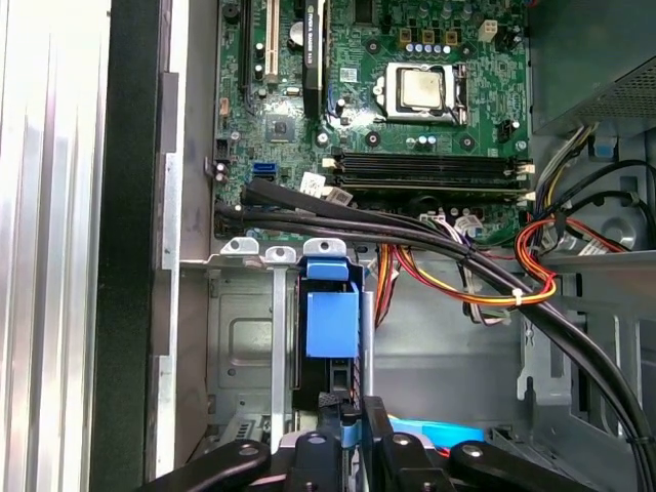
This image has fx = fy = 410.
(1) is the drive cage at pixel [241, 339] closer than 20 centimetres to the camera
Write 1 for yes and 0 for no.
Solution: 0
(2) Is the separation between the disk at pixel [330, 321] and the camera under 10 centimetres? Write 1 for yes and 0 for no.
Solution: 0
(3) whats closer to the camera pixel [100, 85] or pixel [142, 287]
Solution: pixel [142, 287]
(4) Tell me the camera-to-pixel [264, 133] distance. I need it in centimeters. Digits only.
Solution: 30.9
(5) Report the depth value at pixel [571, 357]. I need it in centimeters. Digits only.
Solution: 21.5
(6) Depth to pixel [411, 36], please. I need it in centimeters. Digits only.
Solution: 31.9
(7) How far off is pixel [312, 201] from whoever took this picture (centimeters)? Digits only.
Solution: 23.7
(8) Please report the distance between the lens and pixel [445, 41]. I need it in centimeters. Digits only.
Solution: 32.1
